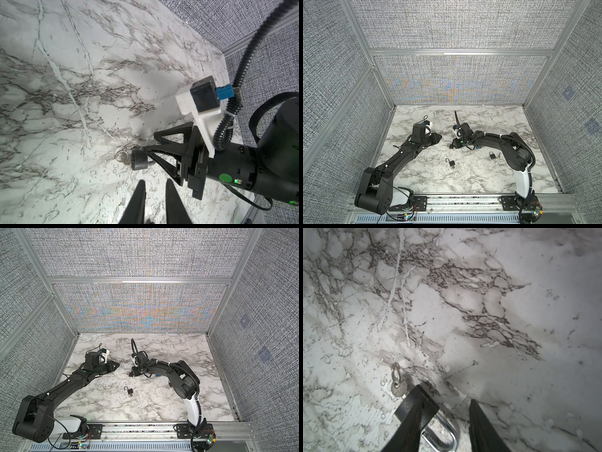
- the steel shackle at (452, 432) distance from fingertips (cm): 3.3
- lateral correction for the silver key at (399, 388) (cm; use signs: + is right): -4.6
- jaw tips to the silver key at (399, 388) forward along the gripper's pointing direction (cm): 2.7
